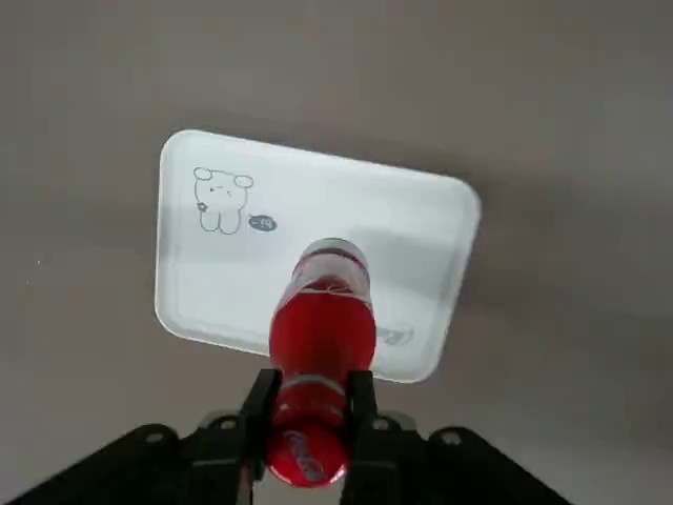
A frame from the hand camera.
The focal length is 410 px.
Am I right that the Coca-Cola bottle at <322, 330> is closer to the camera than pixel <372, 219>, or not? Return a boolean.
True

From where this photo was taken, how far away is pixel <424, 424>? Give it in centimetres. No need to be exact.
Estimated at 46 centimetres.

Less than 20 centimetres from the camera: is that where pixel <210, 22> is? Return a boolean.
False

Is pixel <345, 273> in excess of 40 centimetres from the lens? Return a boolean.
False

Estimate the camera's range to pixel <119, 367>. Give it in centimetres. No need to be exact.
48 centimetres, roughly.

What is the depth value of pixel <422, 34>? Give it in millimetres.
Roughly 346 millimetres from the viewpoint.

